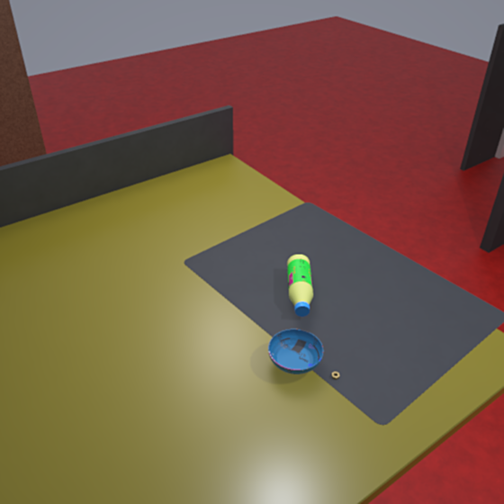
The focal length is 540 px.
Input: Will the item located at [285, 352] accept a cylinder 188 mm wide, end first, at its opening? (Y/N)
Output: N
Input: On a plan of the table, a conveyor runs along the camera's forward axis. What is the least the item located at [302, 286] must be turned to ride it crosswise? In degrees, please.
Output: 89
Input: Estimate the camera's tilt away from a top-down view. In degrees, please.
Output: 53
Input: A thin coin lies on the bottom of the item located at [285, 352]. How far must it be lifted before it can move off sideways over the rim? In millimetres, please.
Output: 27
